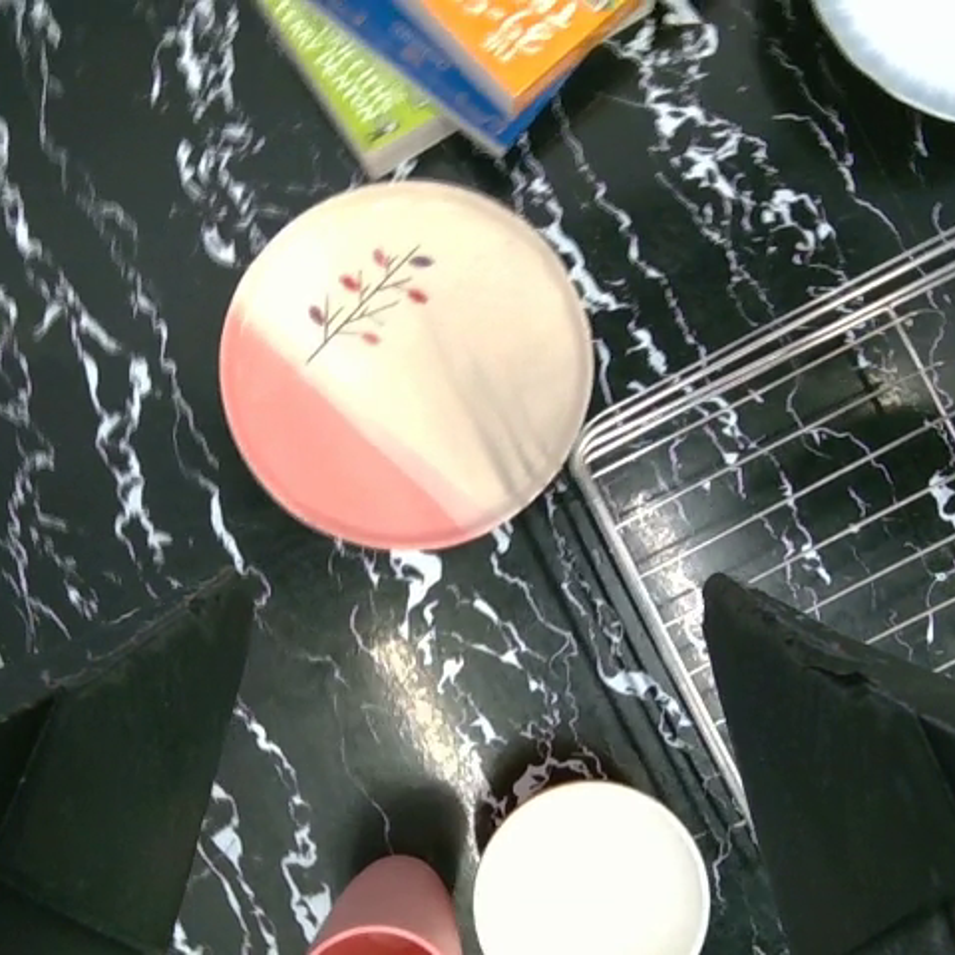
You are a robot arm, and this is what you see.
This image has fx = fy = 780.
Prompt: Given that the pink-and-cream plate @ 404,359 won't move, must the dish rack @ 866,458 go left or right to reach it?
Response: left

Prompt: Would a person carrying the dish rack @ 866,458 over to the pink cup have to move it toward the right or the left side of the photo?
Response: left

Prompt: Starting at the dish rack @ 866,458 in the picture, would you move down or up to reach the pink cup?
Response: down

